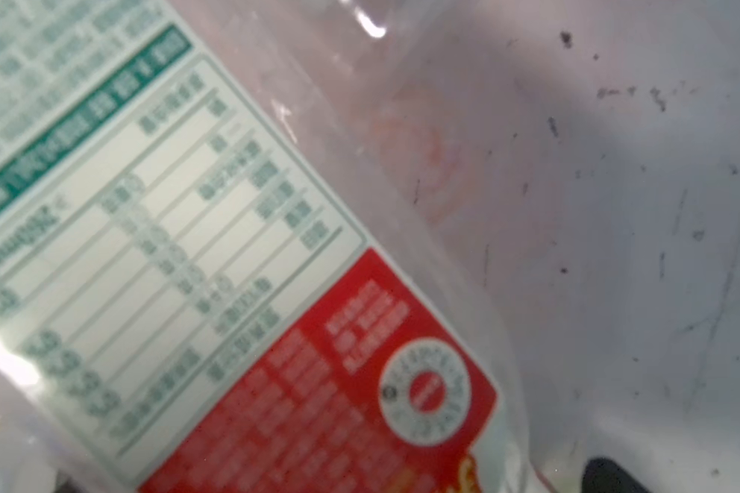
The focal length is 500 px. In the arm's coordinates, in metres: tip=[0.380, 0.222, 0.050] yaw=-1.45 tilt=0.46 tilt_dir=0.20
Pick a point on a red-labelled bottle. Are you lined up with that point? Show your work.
Red-labelled bottle: pixel (113, 198)
Where the gripper would land: (331, 491)
Offset right in the image ≈ -0.026 m
Offset up in the image ≈ 0.052 m
Image right, in the arm's axes = (cos(yaw), sin(yaw)) = (cos(-1.45), sin(-1.45)) = (0.121, -0.993)
Image up, in the arm's axes = (-sin(yaw), cos(yaw)) = (0.993, 0.121)
Move = offset right * image right + offset up * image up = -0.026 * (0.121, -0.993) + 0.052 * (0.993, 0.121) = (0.048, 0.032) m
Target = tip + move = (0.380, 0.222) + (0.048, 0.032) = (0.428, 0.254) m
Length of the move = sqrt(0.048^2 + 0.032^2) = 0.058 m
Lined up (within 0.02 m)? 0.058 >= 0.02, so no
